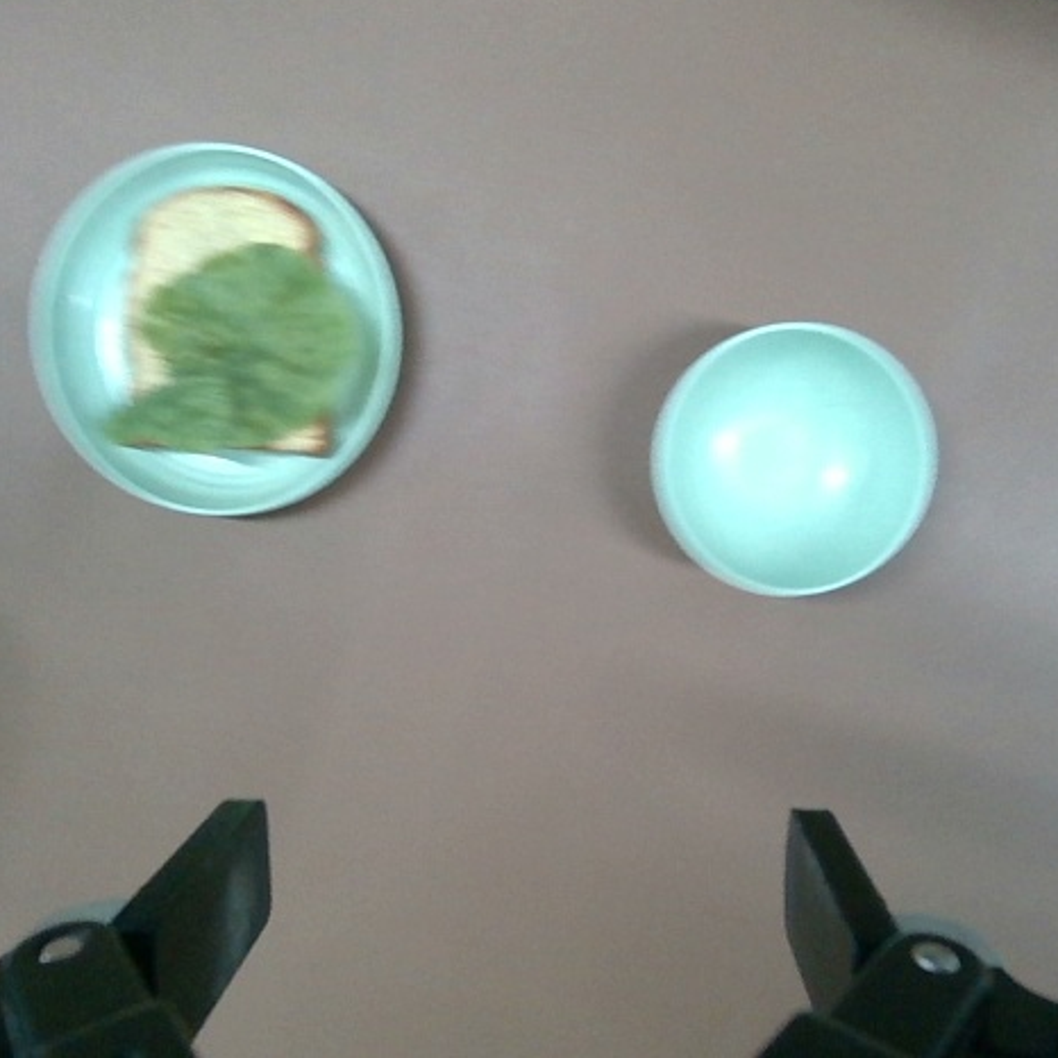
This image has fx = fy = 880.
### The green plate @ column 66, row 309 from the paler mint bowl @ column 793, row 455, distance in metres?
0.408 m

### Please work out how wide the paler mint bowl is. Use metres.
0.141 m

